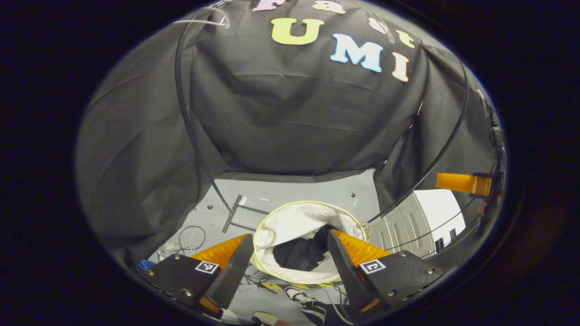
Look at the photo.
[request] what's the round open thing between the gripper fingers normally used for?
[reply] holding dirty laundry
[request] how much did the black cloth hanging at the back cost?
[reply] can't tell from the photo
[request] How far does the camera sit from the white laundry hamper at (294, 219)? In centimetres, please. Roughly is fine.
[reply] The camera's distance to the white laundry hamper at (294, 219) comes out to 63 centimeters.
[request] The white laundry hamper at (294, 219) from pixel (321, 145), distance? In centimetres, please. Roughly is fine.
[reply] Measured point to point, the white laundry hamper at (294, 219) and pixel (321, 145) are 69 centimeters apart.
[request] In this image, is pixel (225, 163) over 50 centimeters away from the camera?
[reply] Yes.
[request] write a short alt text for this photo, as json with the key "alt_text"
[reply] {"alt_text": "fisheye view of two gripper fingers over a round fabric container, with a black cloth backdrop and colorful letters behind"}
